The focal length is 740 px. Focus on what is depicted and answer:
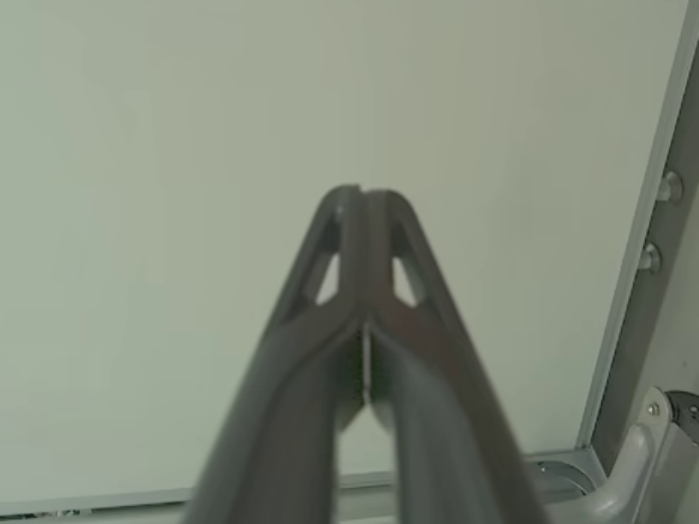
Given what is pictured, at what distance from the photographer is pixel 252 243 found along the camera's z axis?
75.2 centimetres

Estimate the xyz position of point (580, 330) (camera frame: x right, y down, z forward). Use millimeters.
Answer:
(265, 77, 881)

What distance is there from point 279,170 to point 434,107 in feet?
0.509

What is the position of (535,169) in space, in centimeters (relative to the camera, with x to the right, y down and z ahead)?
(18.0, -9.1, 73.6)

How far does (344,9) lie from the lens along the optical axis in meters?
0.617

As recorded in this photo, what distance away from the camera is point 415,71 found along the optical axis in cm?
65.8

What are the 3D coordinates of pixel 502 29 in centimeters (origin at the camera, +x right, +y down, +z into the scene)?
(13.1, -20.1, 64.1)

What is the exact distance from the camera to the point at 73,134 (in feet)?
2.164

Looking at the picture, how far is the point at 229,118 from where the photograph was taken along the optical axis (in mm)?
669

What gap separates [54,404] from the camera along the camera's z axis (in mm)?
851

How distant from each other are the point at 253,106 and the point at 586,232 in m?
0.372

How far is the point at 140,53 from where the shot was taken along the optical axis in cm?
62.1

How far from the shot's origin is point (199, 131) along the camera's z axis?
673 mm

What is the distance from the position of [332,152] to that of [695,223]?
429 millimetres

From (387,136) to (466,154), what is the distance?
0.080m

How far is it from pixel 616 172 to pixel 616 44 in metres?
0.138

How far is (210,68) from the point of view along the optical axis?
0.637m

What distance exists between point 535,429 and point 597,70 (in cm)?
48.9
